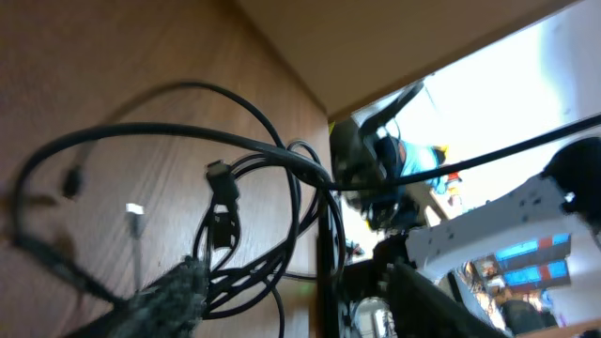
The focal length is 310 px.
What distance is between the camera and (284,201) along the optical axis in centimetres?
52.6

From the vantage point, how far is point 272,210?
488 millimetres

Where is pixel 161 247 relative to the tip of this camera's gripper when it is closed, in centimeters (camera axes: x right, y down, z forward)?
(-14.0, 4.5, 21.0)

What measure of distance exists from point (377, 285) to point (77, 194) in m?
0.416

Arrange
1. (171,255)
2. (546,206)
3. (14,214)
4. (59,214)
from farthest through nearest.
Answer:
(546,206), (171,255), (59,214), (14,214)

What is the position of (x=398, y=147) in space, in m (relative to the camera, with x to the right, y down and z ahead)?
(0.774, -0.174, 2.427)

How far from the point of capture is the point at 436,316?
6.8 cm

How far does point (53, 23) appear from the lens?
305mm

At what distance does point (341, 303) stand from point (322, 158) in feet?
1.152

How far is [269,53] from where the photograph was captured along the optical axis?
726 mm

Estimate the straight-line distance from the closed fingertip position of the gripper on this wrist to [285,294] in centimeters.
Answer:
36.7

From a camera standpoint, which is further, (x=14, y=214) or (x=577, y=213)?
(x=577, y=213)

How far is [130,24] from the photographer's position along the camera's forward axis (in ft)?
1.283

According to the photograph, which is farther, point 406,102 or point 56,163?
point 406,102

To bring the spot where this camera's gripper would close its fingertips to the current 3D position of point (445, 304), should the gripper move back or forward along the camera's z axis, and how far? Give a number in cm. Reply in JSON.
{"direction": "back", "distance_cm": 2.7}

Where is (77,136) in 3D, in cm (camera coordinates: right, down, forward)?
(-20.8, -3.1, 28.0)

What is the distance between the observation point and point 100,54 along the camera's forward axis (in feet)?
1.101

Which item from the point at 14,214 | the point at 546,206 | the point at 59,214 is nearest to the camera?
the point at 14,214

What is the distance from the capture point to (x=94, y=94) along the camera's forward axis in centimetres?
31.0

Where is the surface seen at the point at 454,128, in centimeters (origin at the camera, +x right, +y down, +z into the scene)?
(135.7, -36.9, 269.9)

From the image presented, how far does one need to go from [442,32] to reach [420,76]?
124 mm

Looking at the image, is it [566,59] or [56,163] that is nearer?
[56,163]

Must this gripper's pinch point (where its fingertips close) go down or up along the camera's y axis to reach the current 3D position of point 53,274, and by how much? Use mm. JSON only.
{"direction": "down", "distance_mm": 45}

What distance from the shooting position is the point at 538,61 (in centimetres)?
226.8

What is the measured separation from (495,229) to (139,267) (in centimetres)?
39.4

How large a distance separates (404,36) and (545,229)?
580mm

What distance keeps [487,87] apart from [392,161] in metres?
0.979
